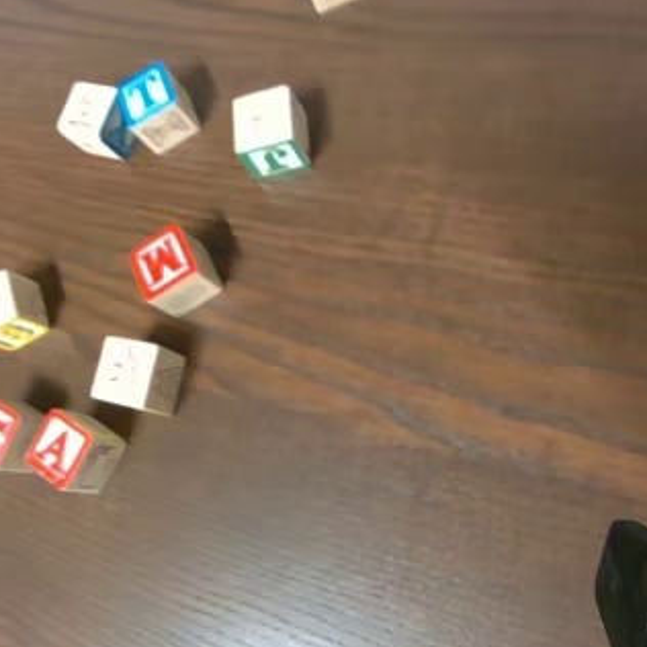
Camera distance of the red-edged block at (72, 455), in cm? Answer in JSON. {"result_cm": 31.4}
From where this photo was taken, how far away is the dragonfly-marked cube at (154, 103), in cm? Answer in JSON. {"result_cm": 34.5}
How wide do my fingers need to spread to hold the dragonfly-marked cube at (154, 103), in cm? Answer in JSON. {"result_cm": 3.5}
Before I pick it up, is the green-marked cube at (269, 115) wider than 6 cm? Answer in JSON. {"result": false}
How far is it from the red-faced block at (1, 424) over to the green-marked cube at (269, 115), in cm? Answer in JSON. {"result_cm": 20.3}
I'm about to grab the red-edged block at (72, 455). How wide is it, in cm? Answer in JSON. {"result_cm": 4.0}
